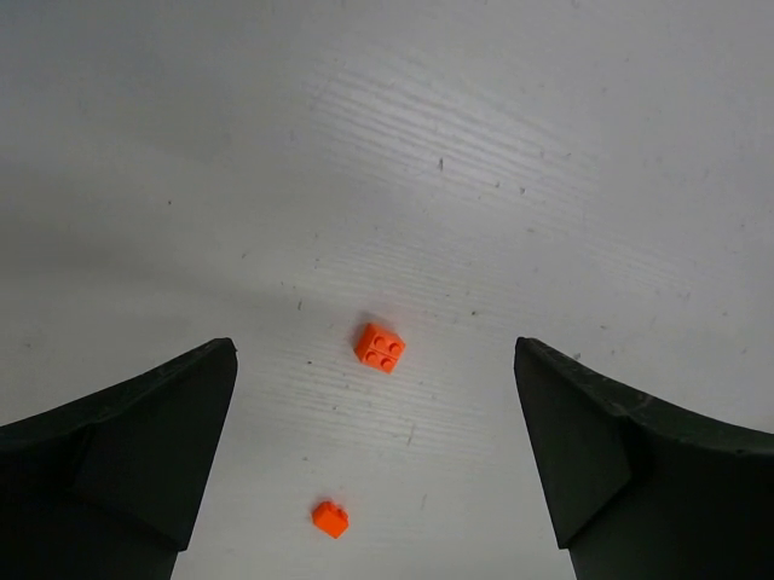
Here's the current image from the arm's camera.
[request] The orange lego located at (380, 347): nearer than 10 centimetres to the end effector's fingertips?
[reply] Yep.
